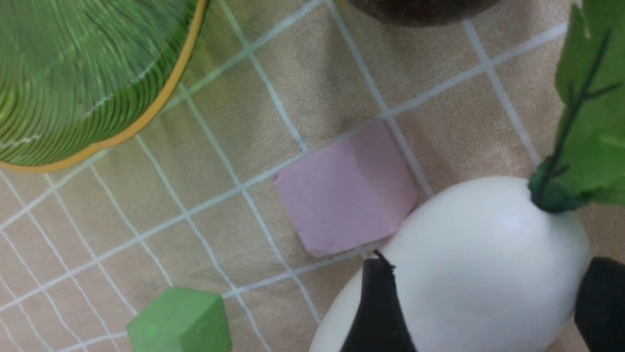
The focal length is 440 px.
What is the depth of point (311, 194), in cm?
15.2
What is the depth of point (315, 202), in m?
0.152
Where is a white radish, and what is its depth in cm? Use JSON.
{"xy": [489, 230], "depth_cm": 11.9}
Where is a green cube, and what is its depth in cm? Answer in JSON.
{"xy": [180, 319], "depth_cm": 22.8}
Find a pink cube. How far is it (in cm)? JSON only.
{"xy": [346, 190], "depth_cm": 14.4}
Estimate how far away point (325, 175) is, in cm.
14.7
